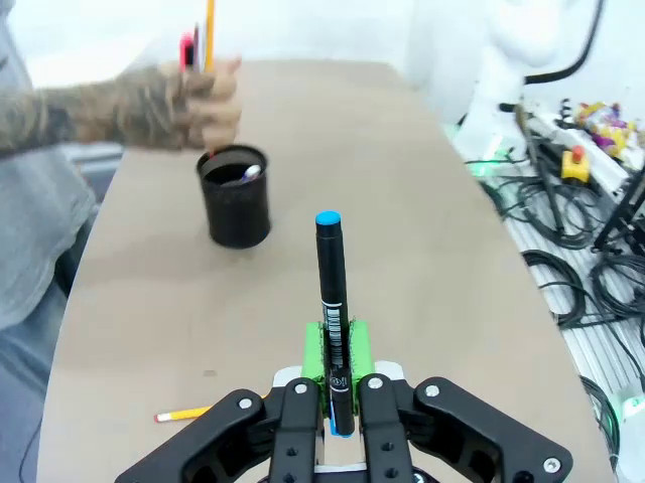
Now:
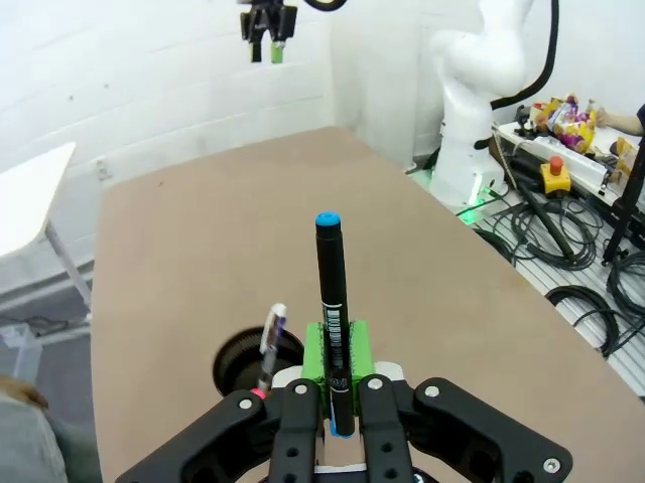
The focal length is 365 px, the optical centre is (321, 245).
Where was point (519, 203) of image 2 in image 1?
[532, 176]
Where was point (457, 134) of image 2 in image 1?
[486, 92]
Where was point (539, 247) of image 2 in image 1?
[536, 215]
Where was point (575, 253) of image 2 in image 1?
[570, 233]
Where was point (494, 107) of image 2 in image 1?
[528, 81]
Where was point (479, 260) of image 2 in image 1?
[457, 181]
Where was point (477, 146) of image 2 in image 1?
[501, 108]
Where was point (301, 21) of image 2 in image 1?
out of view
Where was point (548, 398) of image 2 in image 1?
[471, 298]
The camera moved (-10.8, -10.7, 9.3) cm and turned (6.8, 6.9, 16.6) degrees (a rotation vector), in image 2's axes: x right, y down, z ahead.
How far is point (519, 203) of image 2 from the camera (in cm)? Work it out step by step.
Match in image 1: (532, 176)
Lens distortion: too large to triangulate
Estimated depth ≈ 82.4 cm
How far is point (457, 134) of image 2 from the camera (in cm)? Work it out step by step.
Match in image 1: (486, 92)
Lens distortion: too large to triangulate
Estimated depth ≈ 73.5 cm
